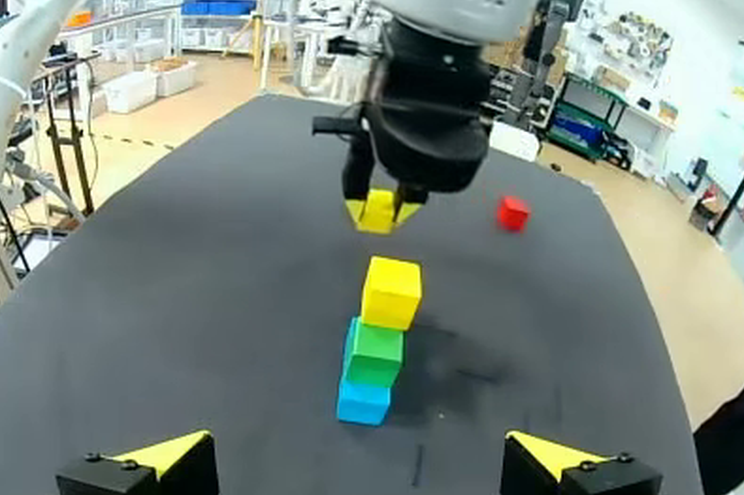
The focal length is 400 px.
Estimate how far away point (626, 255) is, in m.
0.50
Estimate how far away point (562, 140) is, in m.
2.98
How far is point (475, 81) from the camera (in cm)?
21.1
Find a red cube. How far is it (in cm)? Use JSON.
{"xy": [515, 213], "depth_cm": 46.6}
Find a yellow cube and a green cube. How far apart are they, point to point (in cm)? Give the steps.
Yellow cube: pixel (392, 283), depth ≈ 23.1 cm
Green cube: pixel (372, 349), depth ≈ 23.3 cm
Difference in the image plane ≈ 4.0 cm
Depth difference = 23.3 - 23.1 = 0.2 cm
Straight-line distance = sqrt(difference in the image plane^2 + depth difference^2) = sqrt(4.0^2 + 0.2^2) = 4.0 cm
